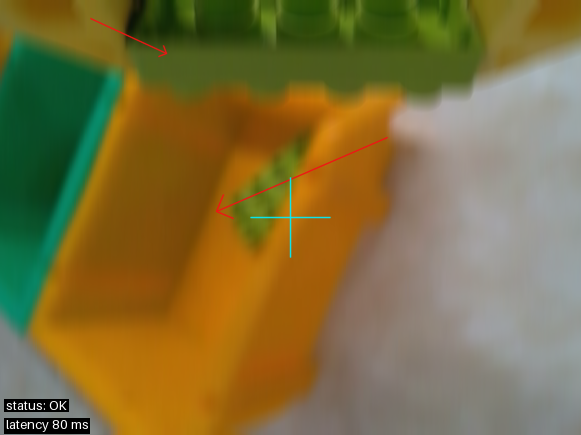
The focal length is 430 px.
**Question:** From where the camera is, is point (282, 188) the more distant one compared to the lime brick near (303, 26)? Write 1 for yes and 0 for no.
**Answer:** 1

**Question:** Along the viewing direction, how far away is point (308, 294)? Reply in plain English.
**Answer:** 18.9 cm.

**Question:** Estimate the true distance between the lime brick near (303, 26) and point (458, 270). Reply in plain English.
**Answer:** I'd say 14.5 cm.

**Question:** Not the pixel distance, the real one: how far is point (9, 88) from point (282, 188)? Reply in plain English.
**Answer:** Estimated: 18.5 cm.

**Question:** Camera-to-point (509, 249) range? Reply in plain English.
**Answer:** Point (509, 249) sits about 18.0 cm away.

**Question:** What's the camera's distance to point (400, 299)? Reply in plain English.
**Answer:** I'd estimate 20.1 cm.

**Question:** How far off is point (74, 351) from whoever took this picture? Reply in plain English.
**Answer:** It's roughly 19.8 cm from the lens.

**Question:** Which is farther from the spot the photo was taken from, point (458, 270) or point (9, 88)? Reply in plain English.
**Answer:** Probably point (9, 88).

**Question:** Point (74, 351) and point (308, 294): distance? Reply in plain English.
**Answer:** Roughly 11.0 cm in a straight line.

